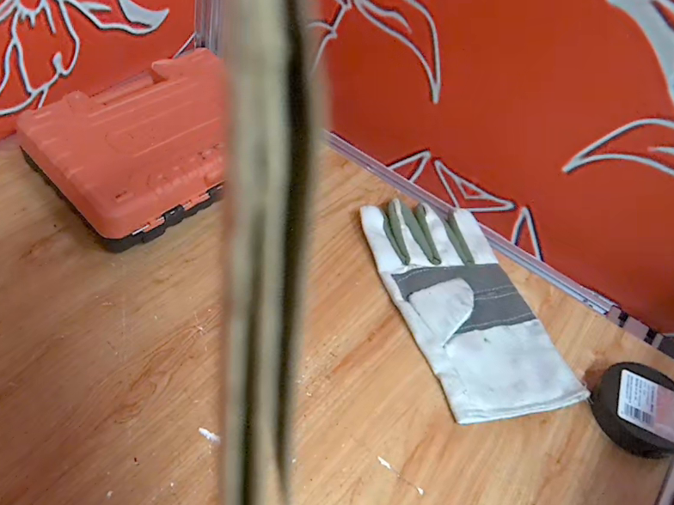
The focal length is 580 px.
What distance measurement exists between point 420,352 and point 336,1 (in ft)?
1.434

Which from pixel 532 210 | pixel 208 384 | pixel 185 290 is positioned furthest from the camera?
pixel 532 210

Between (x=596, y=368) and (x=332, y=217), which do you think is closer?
(x=596, y=368)

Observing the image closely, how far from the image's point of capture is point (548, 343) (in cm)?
59.9

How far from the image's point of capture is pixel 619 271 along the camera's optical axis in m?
0.721

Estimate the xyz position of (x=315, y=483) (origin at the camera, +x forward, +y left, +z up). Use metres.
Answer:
(0.448, 0.019, -0.171)

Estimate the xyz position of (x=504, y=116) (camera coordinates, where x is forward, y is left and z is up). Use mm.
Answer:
(712, -180, 141)

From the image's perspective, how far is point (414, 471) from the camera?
0.479 meters

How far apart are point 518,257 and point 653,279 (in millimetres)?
136

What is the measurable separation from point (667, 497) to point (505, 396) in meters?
0.142

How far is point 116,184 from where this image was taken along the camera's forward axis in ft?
1.776

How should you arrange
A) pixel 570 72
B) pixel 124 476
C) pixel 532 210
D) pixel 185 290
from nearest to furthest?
pixel 124 476
pixel 185 290
pixel 570 72
pixel 532 210

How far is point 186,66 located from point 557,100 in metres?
0.416

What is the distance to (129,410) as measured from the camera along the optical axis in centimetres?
44.9

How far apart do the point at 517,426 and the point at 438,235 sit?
0.707 feet

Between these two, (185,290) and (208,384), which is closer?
(208,384)

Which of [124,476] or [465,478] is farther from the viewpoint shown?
[465,478]

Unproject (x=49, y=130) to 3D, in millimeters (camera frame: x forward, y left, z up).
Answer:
(571, 302, 120)

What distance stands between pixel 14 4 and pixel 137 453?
473 mm

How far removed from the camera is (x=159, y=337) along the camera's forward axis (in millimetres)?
503

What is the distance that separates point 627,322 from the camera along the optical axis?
2.250 feet

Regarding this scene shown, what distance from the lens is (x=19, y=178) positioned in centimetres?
59.6

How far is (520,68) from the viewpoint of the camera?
0.678 meters
